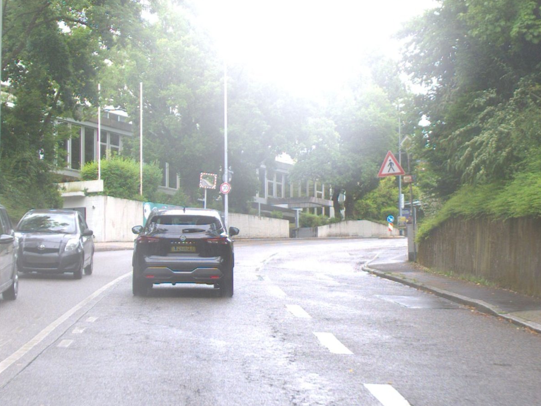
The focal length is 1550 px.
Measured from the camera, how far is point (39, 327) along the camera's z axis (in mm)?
18937

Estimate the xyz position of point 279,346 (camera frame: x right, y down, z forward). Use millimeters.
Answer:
(98, 1600, 17423)

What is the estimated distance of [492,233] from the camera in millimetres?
33436

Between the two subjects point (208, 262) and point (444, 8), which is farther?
point (444, 8)

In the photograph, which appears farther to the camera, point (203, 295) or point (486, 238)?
point (486, 238)

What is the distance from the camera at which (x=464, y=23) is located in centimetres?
3763

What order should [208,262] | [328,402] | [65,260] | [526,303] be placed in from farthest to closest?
1. [65,260]
2. [208,262]
3. [526,303]
4. [328,402]

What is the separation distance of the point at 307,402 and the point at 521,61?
68.4ft

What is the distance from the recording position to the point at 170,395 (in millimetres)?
12647

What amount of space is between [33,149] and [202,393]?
48.1 metres

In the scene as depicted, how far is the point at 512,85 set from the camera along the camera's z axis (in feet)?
106

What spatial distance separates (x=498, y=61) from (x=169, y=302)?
10.7 meters

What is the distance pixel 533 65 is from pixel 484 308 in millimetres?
8456

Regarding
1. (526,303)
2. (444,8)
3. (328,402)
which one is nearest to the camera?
(328,402)

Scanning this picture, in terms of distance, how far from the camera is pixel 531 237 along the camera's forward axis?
97.0 ft

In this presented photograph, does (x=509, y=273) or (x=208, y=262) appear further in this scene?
(x=509, y=273)

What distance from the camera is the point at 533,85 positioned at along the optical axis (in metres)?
32.2

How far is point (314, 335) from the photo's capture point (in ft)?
60.7

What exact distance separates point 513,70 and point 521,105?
2078mm

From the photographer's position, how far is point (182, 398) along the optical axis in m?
12.3

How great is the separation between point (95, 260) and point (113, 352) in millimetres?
18026

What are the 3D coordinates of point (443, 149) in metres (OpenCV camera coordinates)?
(4.34, -1.33, 39.22)

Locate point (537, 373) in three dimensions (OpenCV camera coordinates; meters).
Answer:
(2.56, 1.63, 15.05)
